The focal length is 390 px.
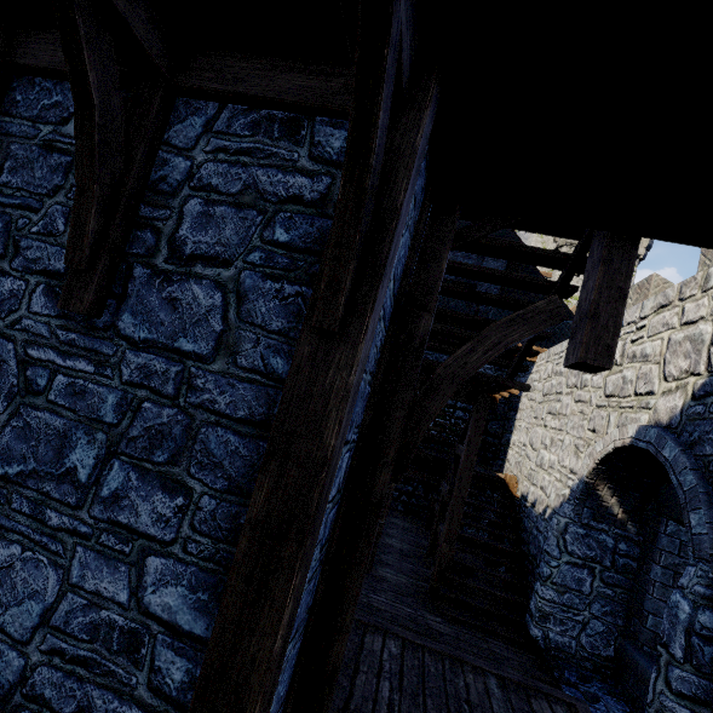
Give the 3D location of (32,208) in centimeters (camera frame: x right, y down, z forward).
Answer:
(-212, -97, 255)

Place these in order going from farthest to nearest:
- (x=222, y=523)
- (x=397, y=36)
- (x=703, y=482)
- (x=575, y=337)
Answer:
(x=703, y=482)
(x=575, y=337)
(x=222, y=523)
(x=397, y=36)

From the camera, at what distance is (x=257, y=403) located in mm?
2110

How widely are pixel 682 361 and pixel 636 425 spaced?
1015mm

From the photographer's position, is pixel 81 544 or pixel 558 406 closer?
pixel 81 544

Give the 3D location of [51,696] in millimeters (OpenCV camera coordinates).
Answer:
(-1641, 1831, 2038)

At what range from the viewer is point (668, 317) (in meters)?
5.41

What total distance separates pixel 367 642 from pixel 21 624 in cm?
438

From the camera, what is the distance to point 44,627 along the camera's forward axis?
6.90ft

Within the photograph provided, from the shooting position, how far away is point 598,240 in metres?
3.30

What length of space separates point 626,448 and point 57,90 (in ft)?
23.9

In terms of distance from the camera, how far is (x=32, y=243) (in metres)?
2.51

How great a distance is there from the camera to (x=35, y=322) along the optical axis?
2.41 meters

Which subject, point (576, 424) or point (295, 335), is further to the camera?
point (576, 424)

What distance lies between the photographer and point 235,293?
7.31ft

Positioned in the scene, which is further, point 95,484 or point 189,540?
point 95,484

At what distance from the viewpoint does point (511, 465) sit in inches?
445

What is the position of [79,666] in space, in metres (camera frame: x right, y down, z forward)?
(-1.49, 1.67, 2.04)

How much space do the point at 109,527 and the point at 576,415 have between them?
25.9ft

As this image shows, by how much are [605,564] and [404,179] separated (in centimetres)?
719

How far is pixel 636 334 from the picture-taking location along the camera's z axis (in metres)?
6.18

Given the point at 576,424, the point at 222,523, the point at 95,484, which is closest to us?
the point at 222,523

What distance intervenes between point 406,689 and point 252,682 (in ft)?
12.5
